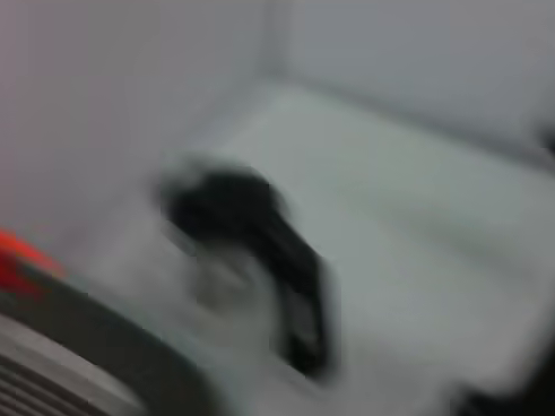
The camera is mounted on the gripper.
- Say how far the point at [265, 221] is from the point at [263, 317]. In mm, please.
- Approximately 123 mm
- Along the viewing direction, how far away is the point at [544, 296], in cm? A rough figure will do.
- Approximately 59 cm
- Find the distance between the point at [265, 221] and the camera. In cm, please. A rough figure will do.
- Approximately 43 cm
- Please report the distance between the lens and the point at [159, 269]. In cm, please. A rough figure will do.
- Approximately 58 cm
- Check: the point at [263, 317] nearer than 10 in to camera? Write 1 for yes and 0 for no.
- 0
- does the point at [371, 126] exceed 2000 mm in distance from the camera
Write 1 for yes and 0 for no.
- 0
